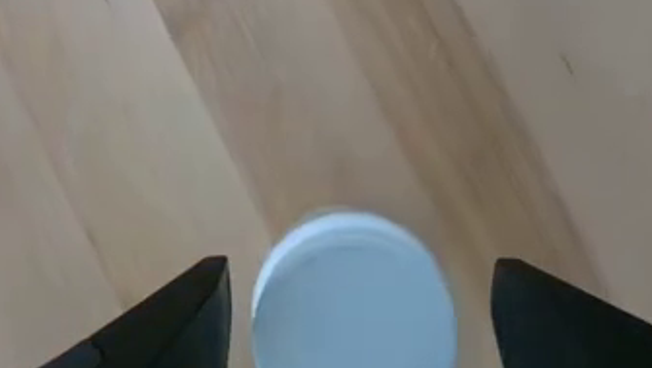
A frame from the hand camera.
The depth gap between pixel column 355, row 232 and the farther pixel column 111, row 16 is 6.9 cm.
In the real scene, pixel column 540, row 230 and pixel column 111, row 16 are separated by 13.9 cm, point to point.
The range from the camera to pixel column 263, row 39 is 18.3 cm.
The depth of pixel column 549, row 37 is 18.8 cm.
Measured from the camera, pixel column 580, row 156 is 18.7 cm away.
The real-world distance between pixel column 355, row 232 and pixel column 232, row 10 is approximately 9.8 cm.
Pixel column 540, row 230 appears at a camera distance of 18.4 cm.
